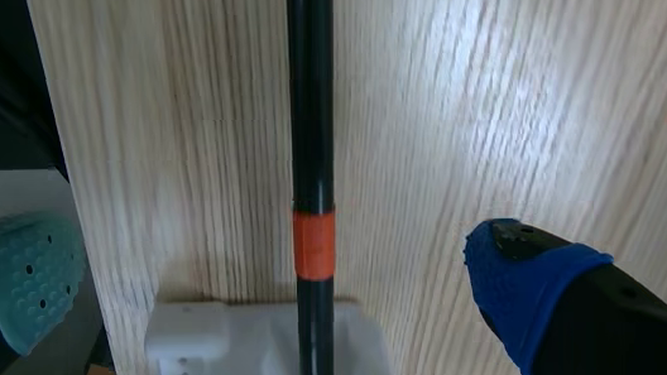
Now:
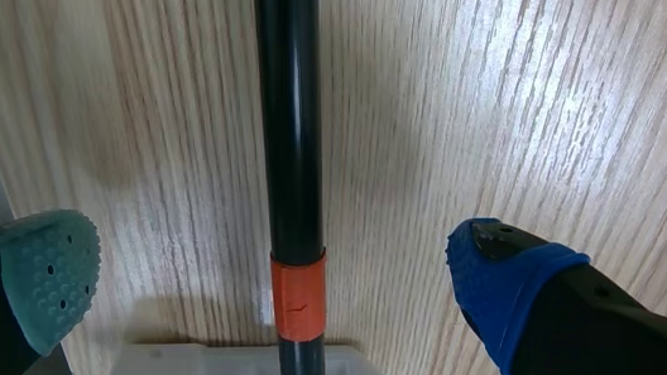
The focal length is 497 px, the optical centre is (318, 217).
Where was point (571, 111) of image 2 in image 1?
[521, 98]
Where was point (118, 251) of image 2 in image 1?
[156, 219]
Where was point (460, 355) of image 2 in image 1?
[440, 311]
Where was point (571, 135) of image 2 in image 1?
[522, 118]
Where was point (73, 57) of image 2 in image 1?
[135, 56]
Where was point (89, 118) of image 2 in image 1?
[142, 105]
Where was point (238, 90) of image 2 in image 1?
[263, 82]
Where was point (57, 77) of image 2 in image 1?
[120, 72]
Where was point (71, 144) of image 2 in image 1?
[126, 127]
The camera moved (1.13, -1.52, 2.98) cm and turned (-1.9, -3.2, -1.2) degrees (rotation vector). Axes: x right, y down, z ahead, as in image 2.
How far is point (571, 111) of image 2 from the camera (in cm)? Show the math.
Match in image 1: (521, 98)
Lens distortion: small
Corrected for the turn = (521, 98) rotated by (1.9, 3.2, 1.2) degrees = (559, 82)
Disparity in y = 82 - 111 = -29 px
Pixels from centre = 82 - 217 = -135 px
Depth = (focal length * move down - pixels from centre * move ahead) / disparity = (497 * (-1.52) - (-135) * 2.98) / (-29) = (-755.44 - (-402.3)) / (-29) = -353.14 / (-29) = 12.2 cm
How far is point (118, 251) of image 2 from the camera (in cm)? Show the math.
Match in image 1: (156, 219)
Lens distortion: small
Corrected for the turn = (156, 219) rotated by (1.9, 3.2, 1.2) degrees = (186, 200)
Disparity in x = 186 - 118 = 68 px
Pixels from centre = 186 - 318 = -132 px
Depth = (focal length * move right - pixels from centre * move ahead) / disparity = (497 * 1.13 - (-132) * 2.98) / 68 = (561.61 - (-393.36)) / 68 = 954.97 / 68 = 14.0 cm
